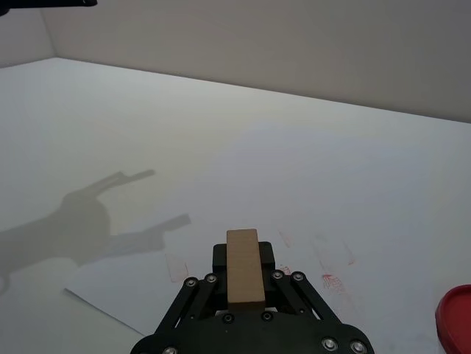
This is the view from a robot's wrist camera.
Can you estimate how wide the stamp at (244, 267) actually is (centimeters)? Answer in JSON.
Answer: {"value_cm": 1.7}
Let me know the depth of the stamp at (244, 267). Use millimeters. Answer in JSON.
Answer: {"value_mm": 146}
